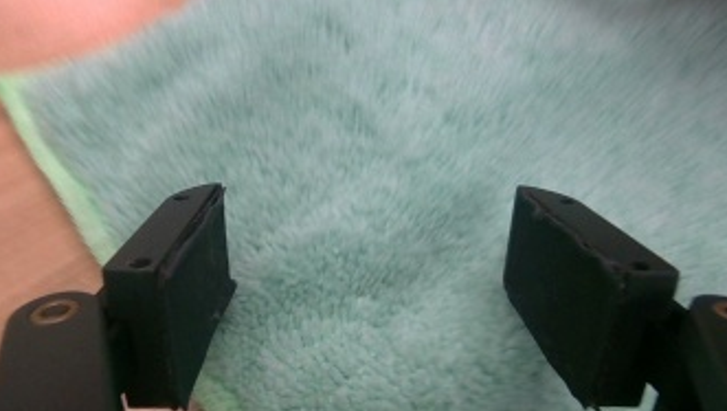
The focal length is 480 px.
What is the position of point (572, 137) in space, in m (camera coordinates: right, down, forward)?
(0.056, -0.018, 0.132)

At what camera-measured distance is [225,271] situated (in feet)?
0.306

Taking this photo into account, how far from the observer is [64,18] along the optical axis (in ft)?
0.466

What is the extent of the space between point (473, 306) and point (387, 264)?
0.020 m

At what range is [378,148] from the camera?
0.392 feet

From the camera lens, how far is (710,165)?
0.137 metres

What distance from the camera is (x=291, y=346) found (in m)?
0.095

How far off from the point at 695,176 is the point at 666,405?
8.9 centimetres

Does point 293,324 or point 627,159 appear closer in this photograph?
point 293,324

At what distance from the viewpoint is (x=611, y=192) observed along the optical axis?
0.127 meters

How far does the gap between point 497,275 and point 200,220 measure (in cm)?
6.5

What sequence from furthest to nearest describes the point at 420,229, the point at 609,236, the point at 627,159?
the point at 627,159 > the point at 420,229 > the point at 609,236

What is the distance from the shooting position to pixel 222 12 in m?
0.146

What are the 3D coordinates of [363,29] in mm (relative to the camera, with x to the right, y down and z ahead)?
(0, -53, 145)

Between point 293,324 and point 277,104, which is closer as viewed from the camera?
point 293,324

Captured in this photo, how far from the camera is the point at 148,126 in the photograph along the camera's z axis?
0.127 meters

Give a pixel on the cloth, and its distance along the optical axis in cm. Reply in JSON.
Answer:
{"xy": [389, 183], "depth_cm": 11.6}

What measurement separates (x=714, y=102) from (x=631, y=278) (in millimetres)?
117
